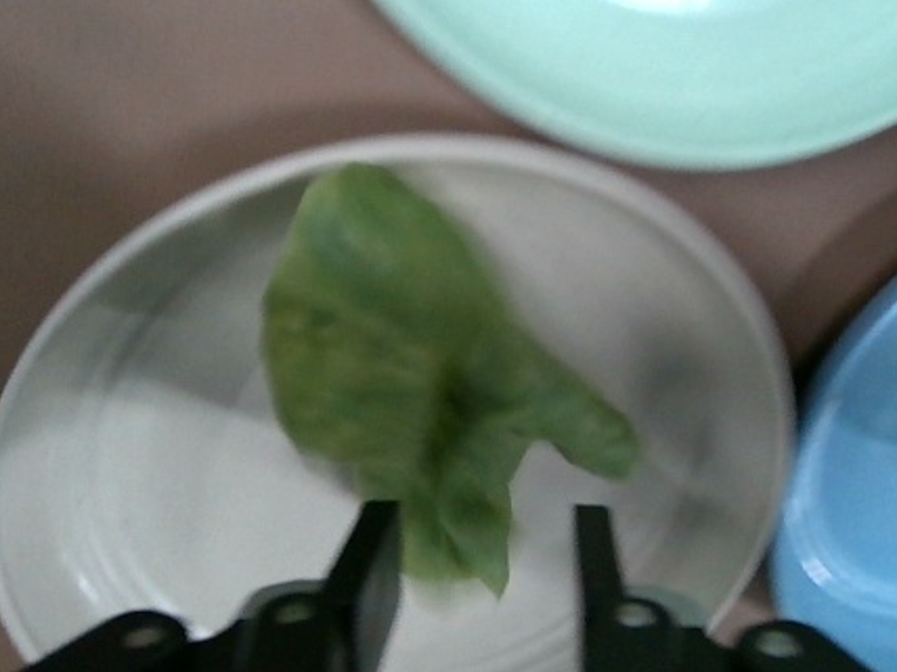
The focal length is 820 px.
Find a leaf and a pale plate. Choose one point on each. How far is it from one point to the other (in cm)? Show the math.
Leaf: at (409, 373), depth: about 18.1 cm
Pale plate: at (110, 451), depth: about 18.4 cm
Difference across the image: about 7.2 cm
Depth difference = 18.4 - 18.1 = 0.3 cm
Distance = sqrt(difference across the image^2 + depth difference^2) = sqrt(7.2^2 + 0.3^2) = 7.2 cm
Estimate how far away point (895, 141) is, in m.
0.22
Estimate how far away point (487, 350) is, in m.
0.19
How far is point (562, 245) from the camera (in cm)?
19.5
